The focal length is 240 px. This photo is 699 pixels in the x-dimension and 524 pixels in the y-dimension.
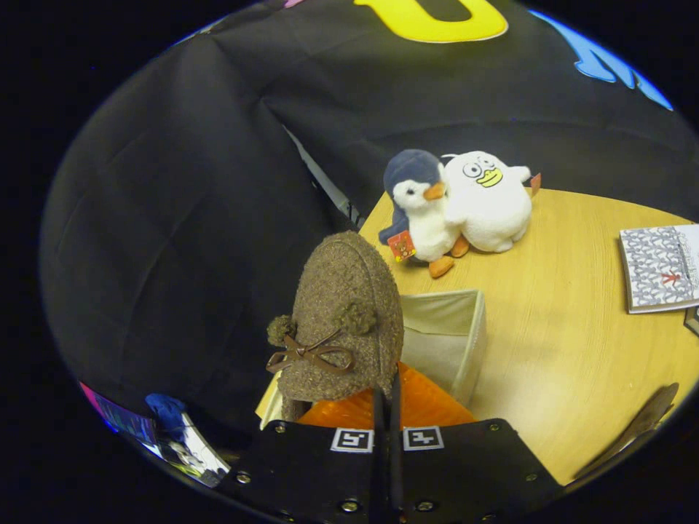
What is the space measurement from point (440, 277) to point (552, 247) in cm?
22.7

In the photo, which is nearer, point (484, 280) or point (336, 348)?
point (336, 348)

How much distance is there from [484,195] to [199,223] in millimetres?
761

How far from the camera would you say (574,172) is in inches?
12.98

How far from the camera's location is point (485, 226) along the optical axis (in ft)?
1.07

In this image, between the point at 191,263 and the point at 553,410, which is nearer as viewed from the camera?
the point at 553,410

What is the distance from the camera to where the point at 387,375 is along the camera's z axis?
4.18 inches

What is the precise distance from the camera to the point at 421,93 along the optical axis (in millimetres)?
411

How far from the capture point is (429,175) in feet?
0.99

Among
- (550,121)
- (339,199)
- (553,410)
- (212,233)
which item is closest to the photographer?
(553,410)

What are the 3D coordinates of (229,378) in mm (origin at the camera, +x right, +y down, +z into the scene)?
(-494, 507, 747)

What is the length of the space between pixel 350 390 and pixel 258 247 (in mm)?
773

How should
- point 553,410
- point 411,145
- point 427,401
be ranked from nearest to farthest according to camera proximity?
point 427,401
point 553,410
point 411,145

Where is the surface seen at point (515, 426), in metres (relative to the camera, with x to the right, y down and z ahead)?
(0.221, 0.270, 0.192)

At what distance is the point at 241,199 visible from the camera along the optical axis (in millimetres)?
712

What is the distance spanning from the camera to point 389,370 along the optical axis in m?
0.11

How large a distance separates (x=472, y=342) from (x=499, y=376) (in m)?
0.18

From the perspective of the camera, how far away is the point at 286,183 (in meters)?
0.79

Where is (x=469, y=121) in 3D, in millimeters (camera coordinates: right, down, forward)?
(265, -392, 423)

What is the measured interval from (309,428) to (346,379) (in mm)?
41

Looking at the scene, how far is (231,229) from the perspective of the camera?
0.72m

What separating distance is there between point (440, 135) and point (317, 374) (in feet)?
2.10

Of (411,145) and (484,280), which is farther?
(411,145)
